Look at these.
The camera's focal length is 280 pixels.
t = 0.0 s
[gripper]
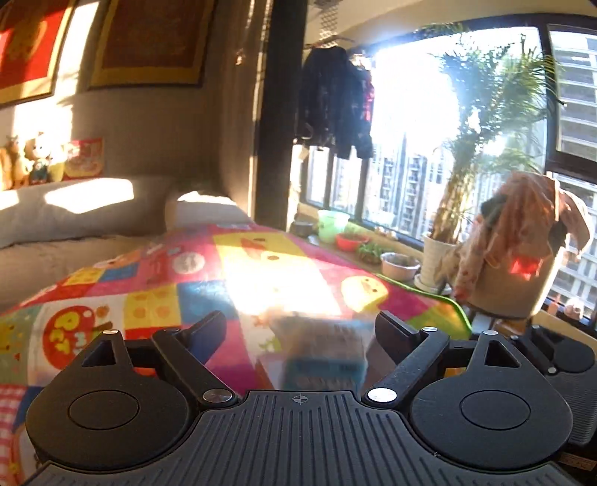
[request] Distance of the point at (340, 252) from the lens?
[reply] 269 centimetres.
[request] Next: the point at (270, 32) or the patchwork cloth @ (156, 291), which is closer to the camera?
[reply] The patchwork cloth @ (156, 291).
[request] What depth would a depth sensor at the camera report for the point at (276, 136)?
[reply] 129 centimetres.
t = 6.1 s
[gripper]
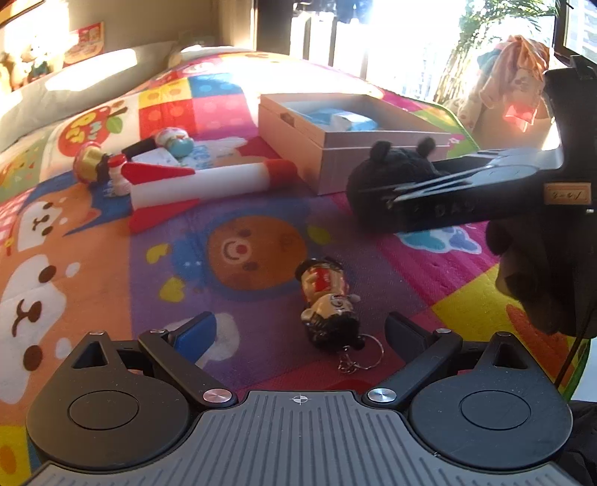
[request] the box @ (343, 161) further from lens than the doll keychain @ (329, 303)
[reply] Yes.
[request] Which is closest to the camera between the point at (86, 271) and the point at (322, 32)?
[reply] The point at (86, 271).
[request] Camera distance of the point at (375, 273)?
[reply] 21 centimetres.
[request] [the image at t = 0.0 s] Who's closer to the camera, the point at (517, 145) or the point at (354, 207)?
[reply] The point at (517, 145).
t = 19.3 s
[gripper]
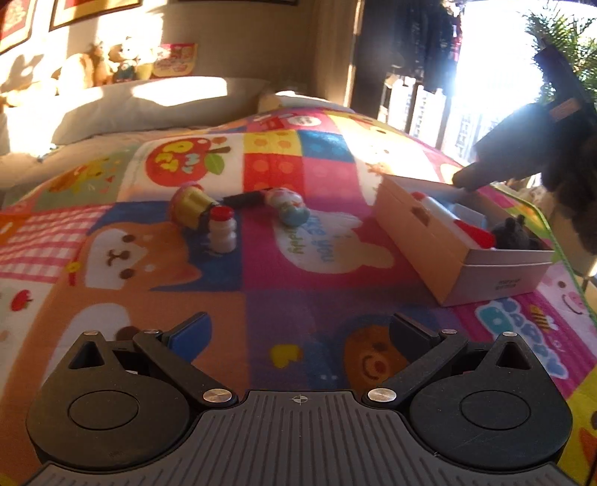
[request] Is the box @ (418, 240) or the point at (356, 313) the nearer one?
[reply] The point at (356, 313).
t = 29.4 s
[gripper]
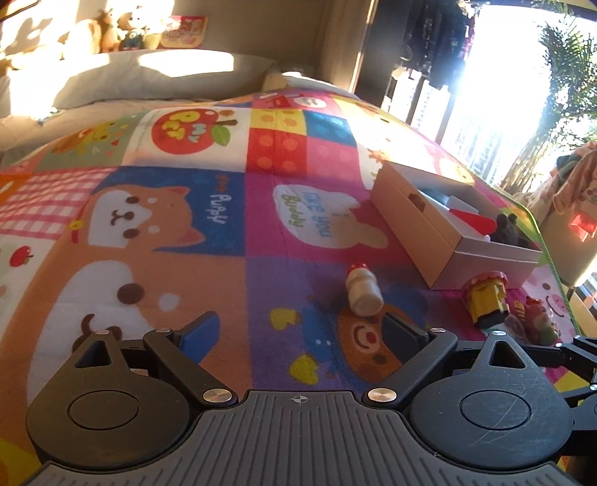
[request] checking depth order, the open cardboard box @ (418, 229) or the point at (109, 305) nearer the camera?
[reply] The point at (109, 305).
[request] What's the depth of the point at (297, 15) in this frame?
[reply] 116 centimetres.
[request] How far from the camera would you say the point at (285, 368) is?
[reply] 17 centimetres.
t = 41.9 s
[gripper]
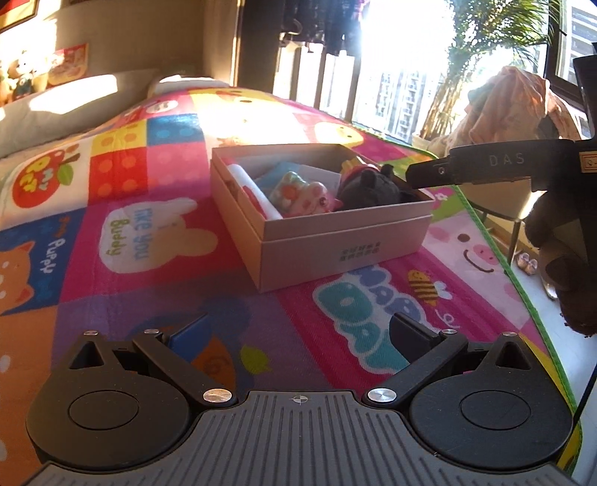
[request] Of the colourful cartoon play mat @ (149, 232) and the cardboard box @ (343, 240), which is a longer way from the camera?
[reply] The colourful cartoon play mat.
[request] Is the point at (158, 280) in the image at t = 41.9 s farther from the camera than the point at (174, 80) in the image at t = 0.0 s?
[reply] No.
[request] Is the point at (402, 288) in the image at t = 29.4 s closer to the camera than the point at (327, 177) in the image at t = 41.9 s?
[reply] Yes.
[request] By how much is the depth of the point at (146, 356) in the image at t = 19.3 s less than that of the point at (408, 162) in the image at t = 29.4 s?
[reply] 44 centimetres.
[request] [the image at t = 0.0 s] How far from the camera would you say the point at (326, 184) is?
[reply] 370 centimetres.
